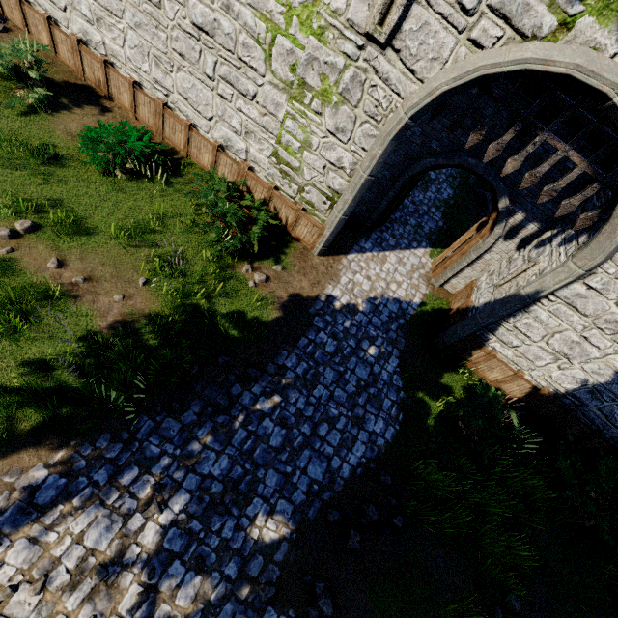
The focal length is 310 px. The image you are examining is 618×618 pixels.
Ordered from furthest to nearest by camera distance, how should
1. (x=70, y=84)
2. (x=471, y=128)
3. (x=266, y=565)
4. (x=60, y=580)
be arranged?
(x=70, y=84)
(x=471, y=128)
(x=266, y=565)
(x=60, y=580)

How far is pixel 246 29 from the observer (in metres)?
6.79

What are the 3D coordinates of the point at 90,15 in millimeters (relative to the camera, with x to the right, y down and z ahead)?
(-5917, -7928, 8359)

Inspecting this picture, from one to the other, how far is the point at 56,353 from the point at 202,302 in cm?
296

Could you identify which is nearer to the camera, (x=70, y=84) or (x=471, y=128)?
(x=471, y=128)

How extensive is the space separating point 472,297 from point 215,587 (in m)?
9.91

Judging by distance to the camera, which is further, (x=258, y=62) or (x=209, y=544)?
(x=258, y=62)

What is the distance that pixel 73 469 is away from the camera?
5230mm

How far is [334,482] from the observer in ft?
22.1

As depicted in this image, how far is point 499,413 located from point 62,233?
454 inches

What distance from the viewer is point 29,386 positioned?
206 inches

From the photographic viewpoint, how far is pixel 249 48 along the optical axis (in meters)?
7.02

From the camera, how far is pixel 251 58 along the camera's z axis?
23.4ft

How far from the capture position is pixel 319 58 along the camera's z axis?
6.47 m

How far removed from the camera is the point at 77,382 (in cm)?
584

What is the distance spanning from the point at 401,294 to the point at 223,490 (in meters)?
7.72

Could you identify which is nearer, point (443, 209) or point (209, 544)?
point (209, 544)

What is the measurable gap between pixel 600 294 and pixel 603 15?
202 inches

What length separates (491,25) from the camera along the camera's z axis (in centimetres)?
504

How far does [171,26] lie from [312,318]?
7995 mm

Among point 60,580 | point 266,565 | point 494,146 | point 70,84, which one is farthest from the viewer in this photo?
point 70,84

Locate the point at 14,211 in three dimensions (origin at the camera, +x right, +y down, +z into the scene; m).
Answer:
(-6.60, -2.18, 6.93)

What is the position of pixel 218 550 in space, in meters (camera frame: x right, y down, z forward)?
(-1.59, 4.26, 5.44)
